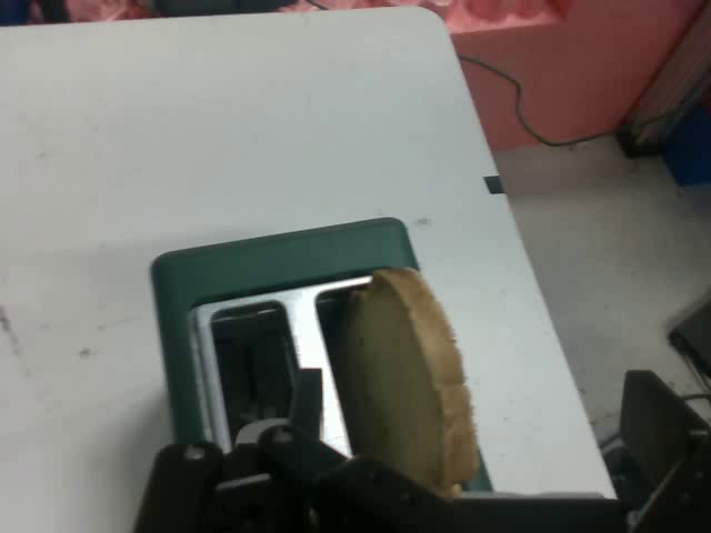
### Kindly provide the distance between the point at [333, 423] and the toaster located at [268, 260]. Report lengths in cm. Digits only.
8.4

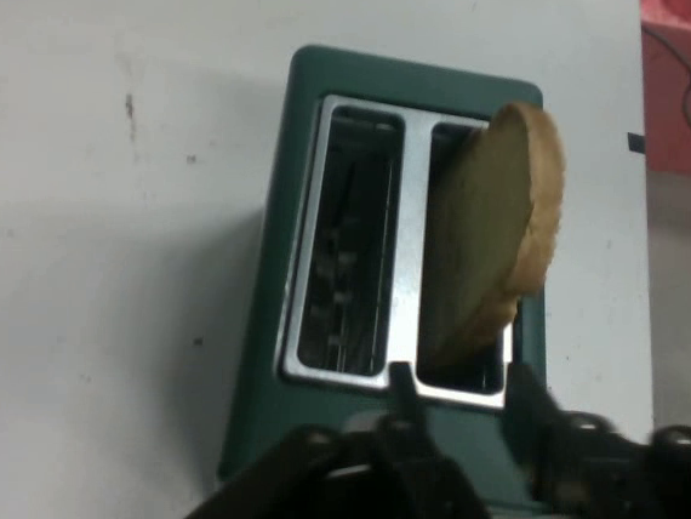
### Kindly provide the distance between the bread located at [490, 237] and the toaster located at [260, 342]. Report lengths in cm. Digits only.
10.1

